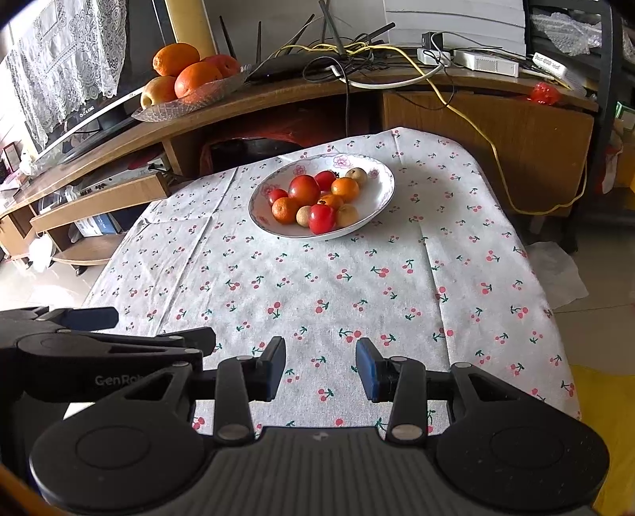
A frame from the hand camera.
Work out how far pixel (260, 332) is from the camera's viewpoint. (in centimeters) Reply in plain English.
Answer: Relative to the camera, pixel (260, 332) sits at a depth of 26.9 centimeters.
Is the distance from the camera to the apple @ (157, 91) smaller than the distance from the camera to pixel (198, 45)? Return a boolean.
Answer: True
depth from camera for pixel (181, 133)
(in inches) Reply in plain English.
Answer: The estimated depth of pixel (181, 133) from the camera is 18.1 inches.
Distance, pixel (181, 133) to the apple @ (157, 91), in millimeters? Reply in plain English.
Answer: The 3D distance between pixel (181, 133) and the apple @ (157, 91) comes to 98 millimeters.
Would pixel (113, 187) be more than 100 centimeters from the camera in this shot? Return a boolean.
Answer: False
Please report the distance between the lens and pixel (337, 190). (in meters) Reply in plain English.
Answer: The distance from the camera to pixel (337, 190) is 0.347 meters.
